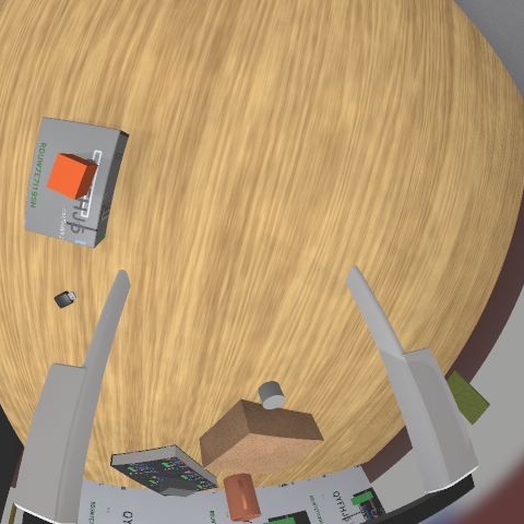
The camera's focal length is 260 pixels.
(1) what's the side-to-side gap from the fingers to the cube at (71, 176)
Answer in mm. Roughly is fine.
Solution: 112 mm to the left
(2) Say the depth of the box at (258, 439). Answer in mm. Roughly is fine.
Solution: approx. 289 mm
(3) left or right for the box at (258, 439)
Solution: right
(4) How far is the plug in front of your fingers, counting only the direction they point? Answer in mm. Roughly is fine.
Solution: approx. 80 mm
